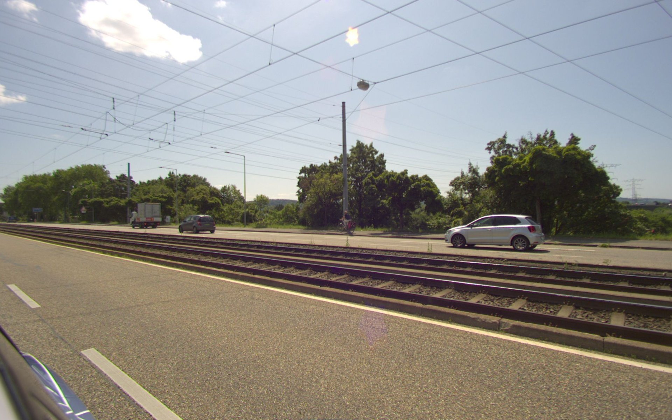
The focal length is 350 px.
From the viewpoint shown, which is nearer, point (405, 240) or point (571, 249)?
point (571, 249)

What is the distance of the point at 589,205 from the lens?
27.0 m

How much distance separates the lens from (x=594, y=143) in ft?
82.8

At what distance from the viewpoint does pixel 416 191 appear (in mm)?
27350

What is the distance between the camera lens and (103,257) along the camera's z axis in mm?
12612

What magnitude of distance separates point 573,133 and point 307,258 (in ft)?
79.6

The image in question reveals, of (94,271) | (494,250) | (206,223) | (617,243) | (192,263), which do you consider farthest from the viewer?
(206,223)

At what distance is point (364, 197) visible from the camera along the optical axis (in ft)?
128

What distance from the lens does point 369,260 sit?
11.7 metres

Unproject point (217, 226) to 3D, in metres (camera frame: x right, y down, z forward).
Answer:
(-9.36, 1.43, 28.97)

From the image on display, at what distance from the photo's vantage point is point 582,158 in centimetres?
1900

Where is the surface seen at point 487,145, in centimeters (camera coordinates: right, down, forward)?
(1067, -422, 2374)

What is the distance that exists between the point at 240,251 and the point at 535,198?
17.8 m

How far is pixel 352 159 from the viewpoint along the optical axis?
35.6 m

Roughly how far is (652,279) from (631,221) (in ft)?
62.4

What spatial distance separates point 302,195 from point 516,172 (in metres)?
25.4

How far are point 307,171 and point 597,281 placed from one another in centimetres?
3372

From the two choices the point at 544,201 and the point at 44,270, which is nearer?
the point at 44,270

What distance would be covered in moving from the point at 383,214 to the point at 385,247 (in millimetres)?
22217

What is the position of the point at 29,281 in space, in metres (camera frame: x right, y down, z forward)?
(-7.01, 1.63, 8.12)

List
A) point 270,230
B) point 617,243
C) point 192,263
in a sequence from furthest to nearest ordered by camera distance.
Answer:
1. point 270,230
2. point 617,243
3. point 192,263

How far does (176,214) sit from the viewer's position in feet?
175

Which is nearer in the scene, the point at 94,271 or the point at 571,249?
the point at 94,271
